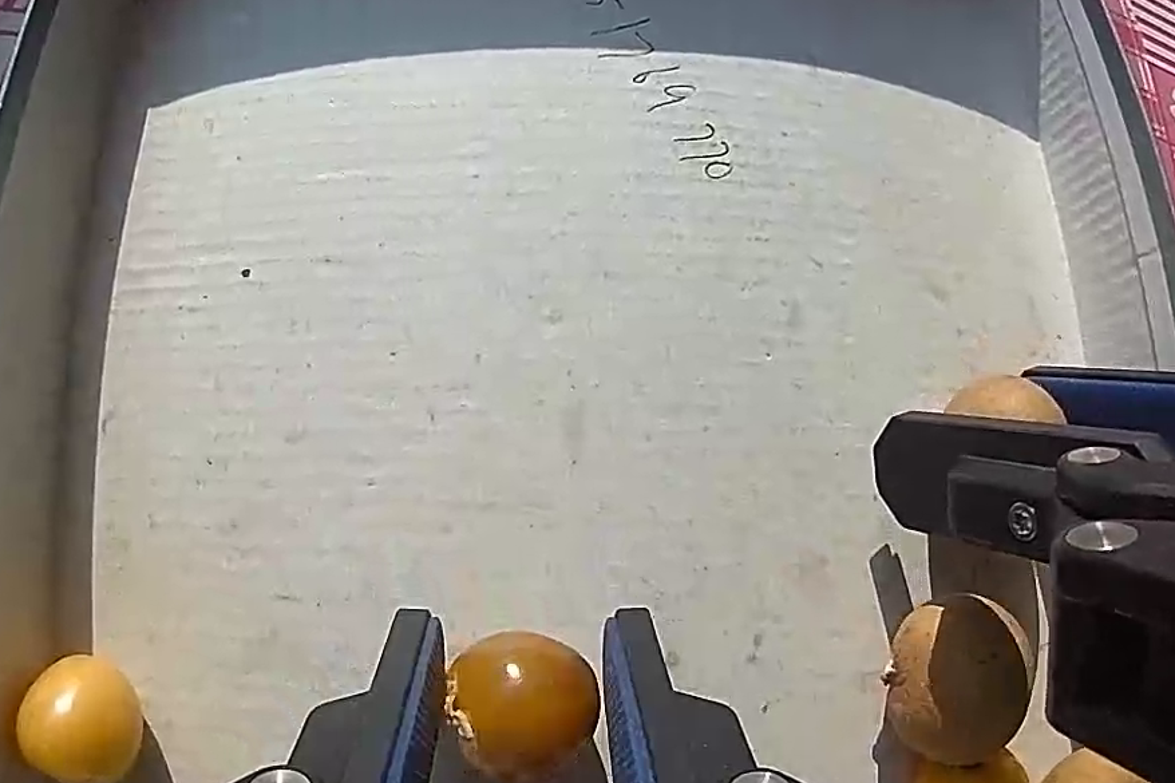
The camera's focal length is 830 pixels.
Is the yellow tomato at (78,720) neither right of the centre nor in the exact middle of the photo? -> Yes
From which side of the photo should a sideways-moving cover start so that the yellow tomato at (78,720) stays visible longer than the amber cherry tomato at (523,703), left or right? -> Right
